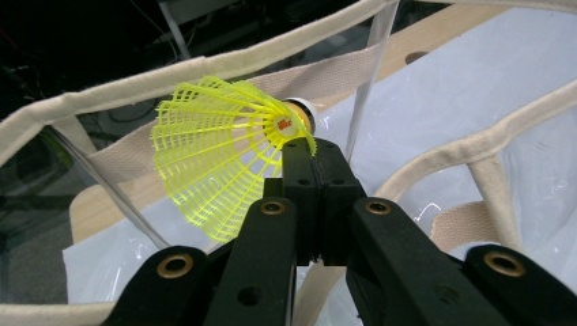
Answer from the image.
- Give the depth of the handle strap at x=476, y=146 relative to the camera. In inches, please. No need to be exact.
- It's 4 in away.
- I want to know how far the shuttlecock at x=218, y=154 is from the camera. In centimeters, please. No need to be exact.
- Looks like 16 cm.
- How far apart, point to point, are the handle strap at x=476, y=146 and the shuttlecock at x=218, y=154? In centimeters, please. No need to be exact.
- About 12 cm, straight-line.
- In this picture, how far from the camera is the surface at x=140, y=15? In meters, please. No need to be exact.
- 1.43 m from the camera.
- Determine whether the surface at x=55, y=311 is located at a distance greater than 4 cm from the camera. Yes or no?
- yes
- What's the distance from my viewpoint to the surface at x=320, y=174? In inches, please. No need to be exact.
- Estimated at 4 in.
